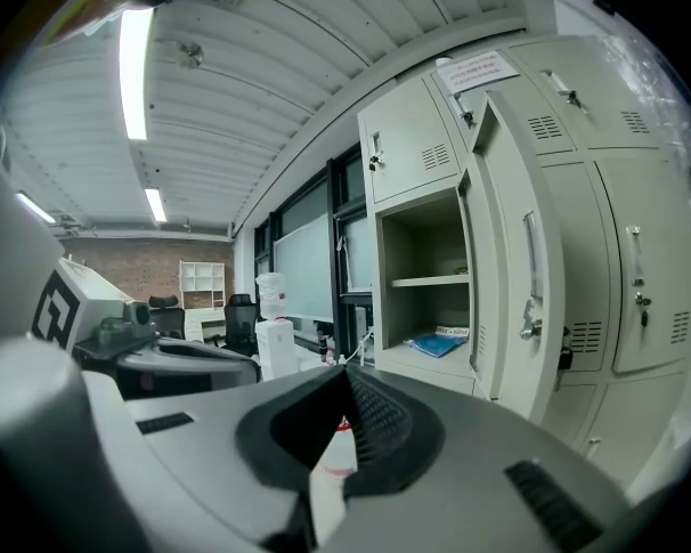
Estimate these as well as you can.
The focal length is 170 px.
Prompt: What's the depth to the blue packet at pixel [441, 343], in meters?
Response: Close to 0.459 m.

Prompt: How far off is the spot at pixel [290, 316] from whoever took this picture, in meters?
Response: I'd estimate 2.502 m.

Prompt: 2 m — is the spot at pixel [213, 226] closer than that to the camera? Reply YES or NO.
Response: NO.

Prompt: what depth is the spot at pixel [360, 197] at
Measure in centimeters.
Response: Approximately 146.4 cm.

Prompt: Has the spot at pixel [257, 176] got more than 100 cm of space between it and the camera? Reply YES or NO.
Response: YES.

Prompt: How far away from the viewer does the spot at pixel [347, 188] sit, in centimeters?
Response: The depth is 178.7 cm.

